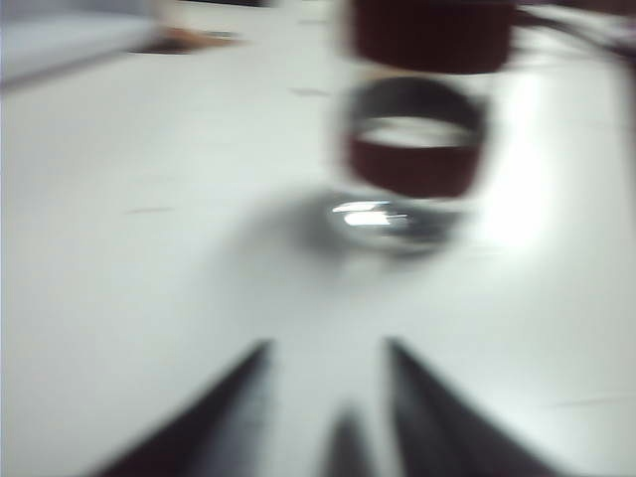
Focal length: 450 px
<question>How far is the bottle @ [417, 150] from me, looking through this camera? Use mm. Roughly is fine. Return JSON.</question>
<answer>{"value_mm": 164}</answer>
<question>How far is the point at [149, 74] from me, looking through this camera? Use mm. Roughly is fine. Return JSON.</question>
<answer>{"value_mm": 332}</answer>
<question>How far is the point at [172, 130] from me, looking through this camera? Use mm. Roughly is fine. Return JSON.</question>
<answer>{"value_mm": 272}</answer>
<question>How far is the point at [340, 381] from me, looking through this camera? Use mm. Roughly is fine. Return JSON.</question>
<answer>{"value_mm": 153}</answer>
<question>How far is the point at [189, 368] from me, looking through this camera? Use mm. Roughly is fine. Return JSON.</question>
<answer>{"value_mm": 155}</answer>
